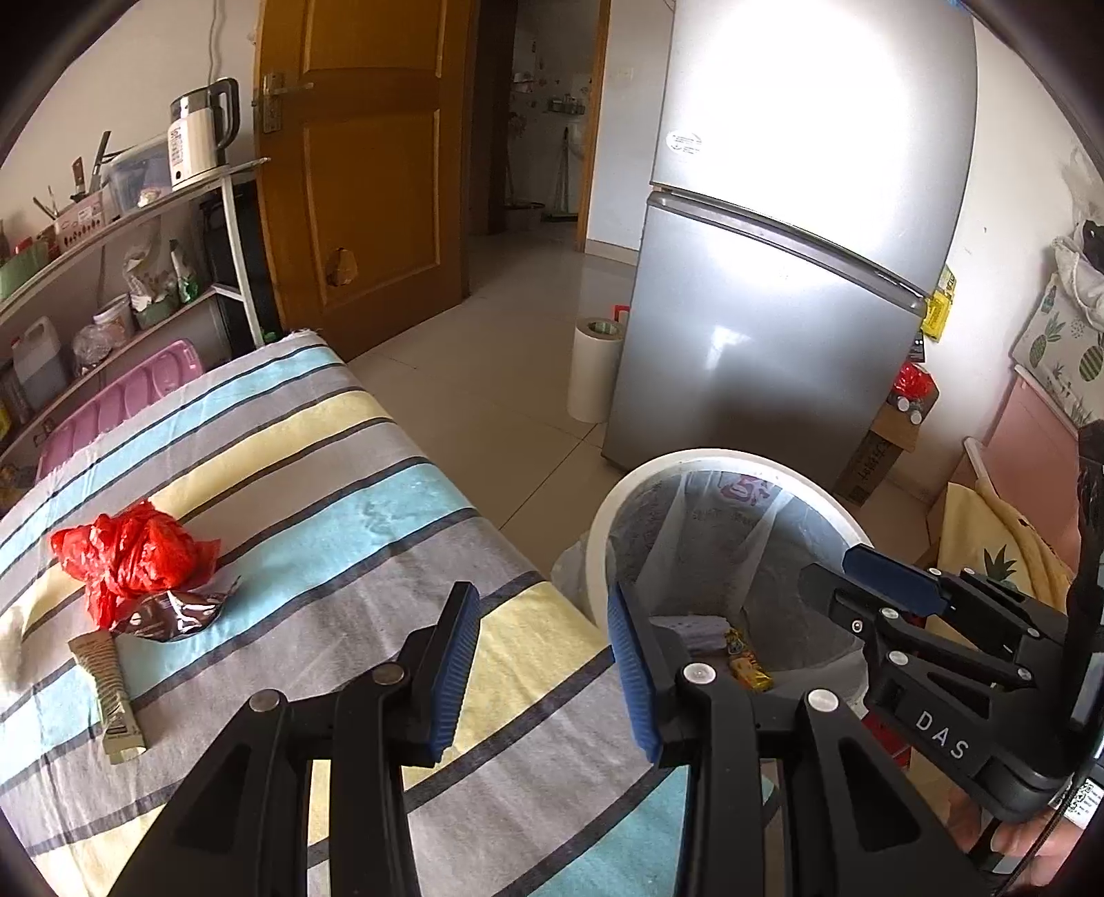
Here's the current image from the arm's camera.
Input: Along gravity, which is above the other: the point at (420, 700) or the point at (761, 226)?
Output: point at (761, 226)
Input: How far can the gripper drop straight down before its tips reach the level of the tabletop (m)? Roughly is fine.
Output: 0.05
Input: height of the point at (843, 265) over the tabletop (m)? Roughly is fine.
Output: 0.11
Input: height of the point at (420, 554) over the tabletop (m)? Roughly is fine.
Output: 0.00
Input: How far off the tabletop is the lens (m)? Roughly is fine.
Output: 0.17
